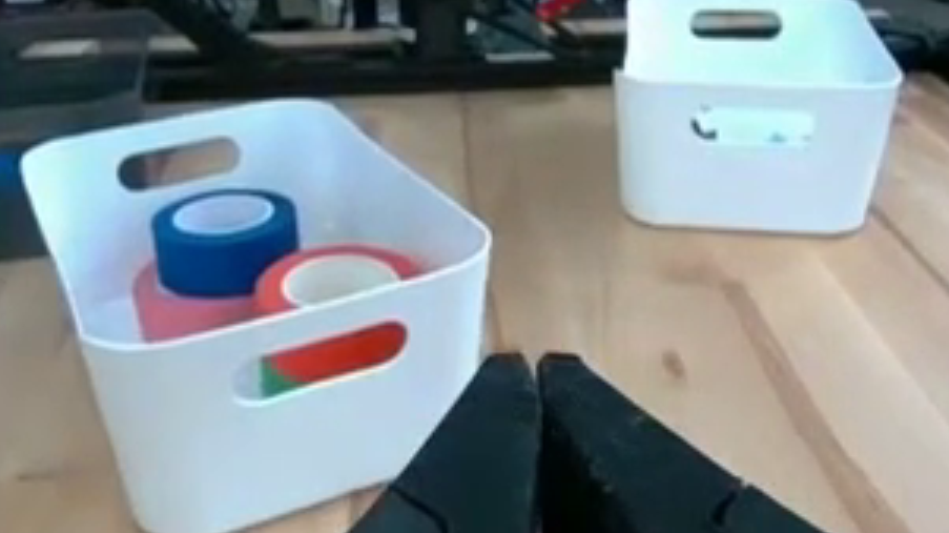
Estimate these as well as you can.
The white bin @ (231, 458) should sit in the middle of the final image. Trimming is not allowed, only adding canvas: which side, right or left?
left
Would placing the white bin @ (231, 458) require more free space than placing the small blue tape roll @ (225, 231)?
yes
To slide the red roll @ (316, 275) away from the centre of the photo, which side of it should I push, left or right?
right
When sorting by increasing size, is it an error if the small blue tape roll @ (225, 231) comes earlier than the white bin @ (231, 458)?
no
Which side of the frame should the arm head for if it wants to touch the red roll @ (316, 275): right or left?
left
